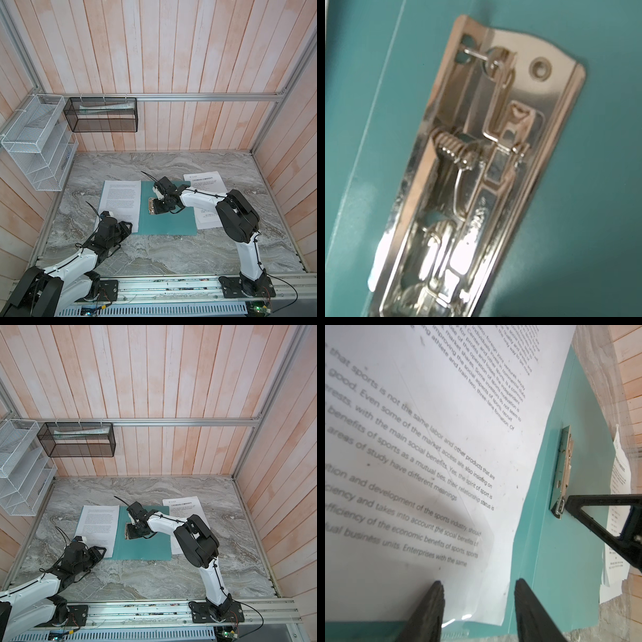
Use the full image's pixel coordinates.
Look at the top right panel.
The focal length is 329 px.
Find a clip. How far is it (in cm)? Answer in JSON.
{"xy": [473, 195], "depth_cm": 8.8}
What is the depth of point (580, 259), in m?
0.087
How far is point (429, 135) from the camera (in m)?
0.087
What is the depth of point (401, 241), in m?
0.092
